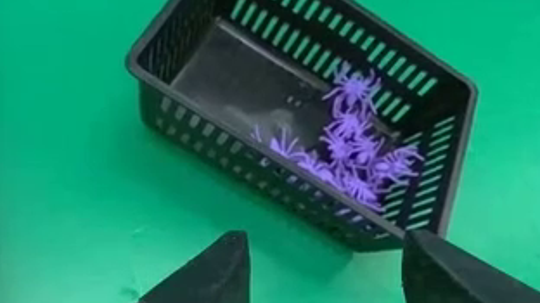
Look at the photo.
Measure the black bin seen at (305,104) for me, longest side. (in inches) Round it. Use a full sentence.
Answer: The longest side of the black bin seen at (305,104) is approximately 6 in.
Give me the width of the black bin seen at (305,104), please. (in inches) Round it. Use a full sentence.
Answer: The estimated width of the black bin seen at (305,104) is 4 in.
